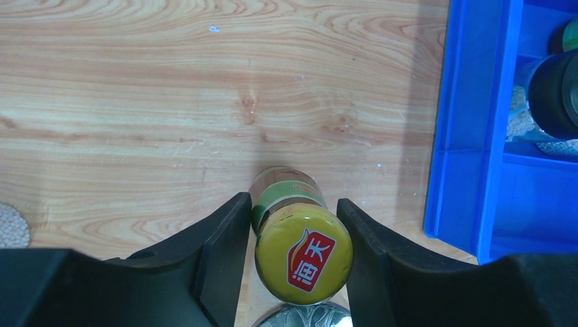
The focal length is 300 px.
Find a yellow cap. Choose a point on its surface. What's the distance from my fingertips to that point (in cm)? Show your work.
Where the fingertips would meet: pixel (292, 203), depth ≈ 14.9 cm
Yellow cap: pixel (304, 250), depth ≈ 10.1 cm
Ahead = object depth - fingertip depth = 10.1 - 14.9 = -4.8 cm
Right of the fingertips ≈ 0.4 cm
Down from the fingertips ≈ 1.0 cm
Distance = √(ahead² + right² + down²) = √((-4.8)² + 0.4² + 1.0²) = 4.9 cm
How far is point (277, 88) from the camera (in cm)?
28.1
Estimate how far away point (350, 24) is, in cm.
28.7
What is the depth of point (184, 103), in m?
0.27
